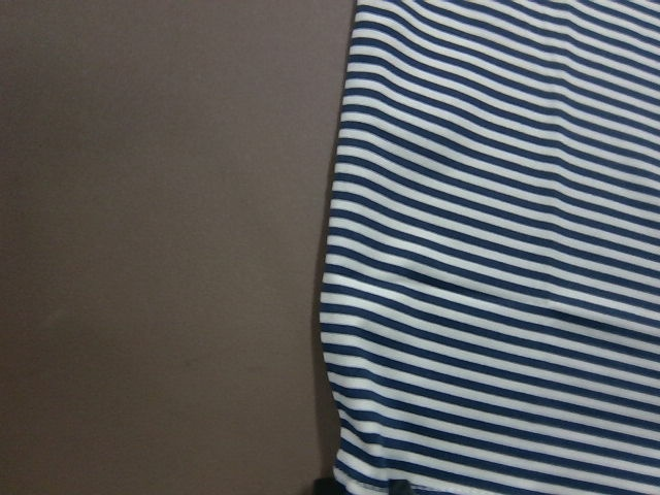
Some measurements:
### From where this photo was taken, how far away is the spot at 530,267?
Approx. 183 mm.

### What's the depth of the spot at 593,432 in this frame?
Approx. 178 mm.

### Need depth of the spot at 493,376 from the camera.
Approx. 173 mm.

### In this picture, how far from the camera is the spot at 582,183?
Approx. 194 mm.

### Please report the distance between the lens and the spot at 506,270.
Approx. 181 mm.

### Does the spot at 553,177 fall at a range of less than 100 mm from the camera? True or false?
False.

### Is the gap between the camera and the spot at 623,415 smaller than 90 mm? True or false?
False.

